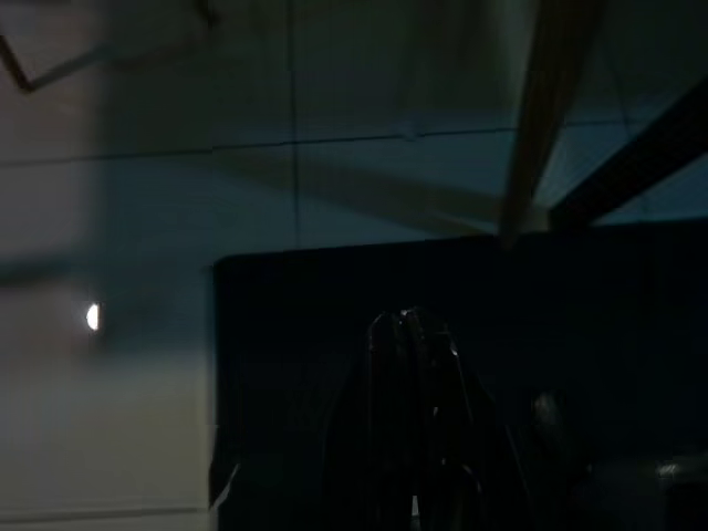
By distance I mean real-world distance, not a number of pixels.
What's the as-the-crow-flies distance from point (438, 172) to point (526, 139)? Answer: 30.7 cm
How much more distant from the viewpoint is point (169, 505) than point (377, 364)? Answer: 56.8 cm
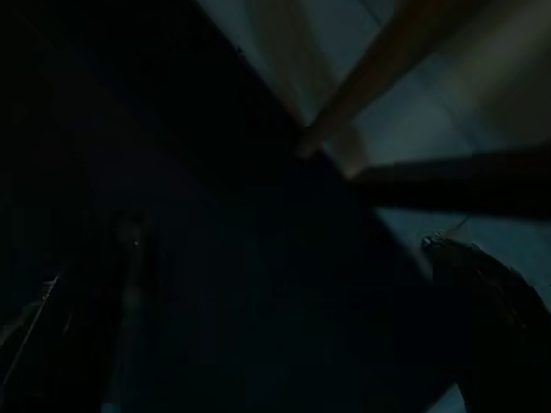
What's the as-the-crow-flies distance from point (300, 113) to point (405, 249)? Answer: 25.2 cm
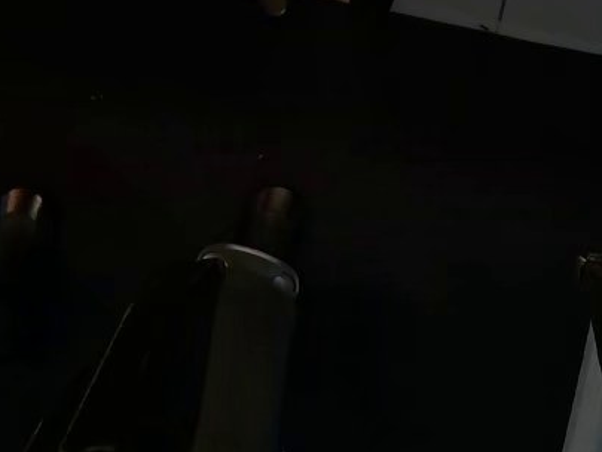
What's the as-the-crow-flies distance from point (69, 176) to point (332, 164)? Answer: 28.6 cm
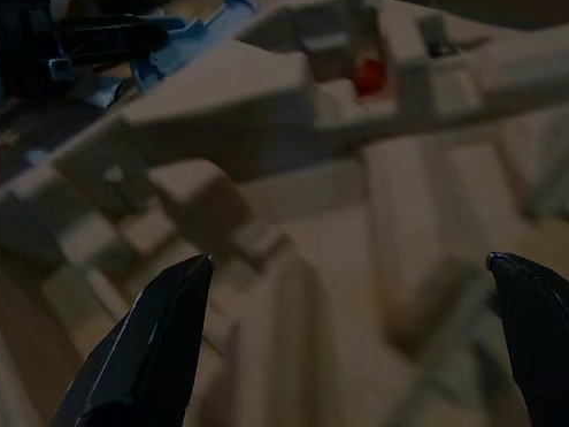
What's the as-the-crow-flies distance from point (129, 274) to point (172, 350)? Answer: 12.7 cm
